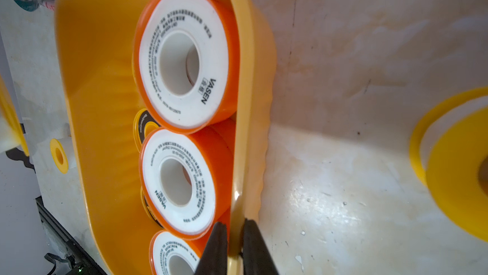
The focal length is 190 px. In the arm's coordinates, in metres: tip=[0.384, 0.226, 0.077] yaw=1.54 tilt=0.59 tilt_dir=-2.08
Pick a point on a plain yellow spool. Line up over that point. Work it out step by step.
Plain yellow spool: pixel (452, 154)
Going straight down, the gripper lands at: (236, 233)
Error right in the image ≈ 0.081 m
Error up in the image ≈ 0.043 m
Image right, in the arm's axes = (cos(yaw), sin(yaw)) = (cos(1.54), sin(1.54)) = (0.031, 1.000)
Image up, in the arm's axes = (-sin(yaw), cos(yaw)) = (-1.000, 0.031)
Move = error right · image right + error up · image up = 0.081 · (0.031, 1.000) + 0.043 · (-1.000, 0.031) = (-0.040, 0.082) m
Goal = tip + move = (0.384, 0.226) + (-0.040, 0.082) = (0.344, 0.308) m
Length of the move = √((-0.040)² + 0.082²) = 0.091 m
Already lined up (within 0.02 m)? 0.091 ≥ 0.02, so no
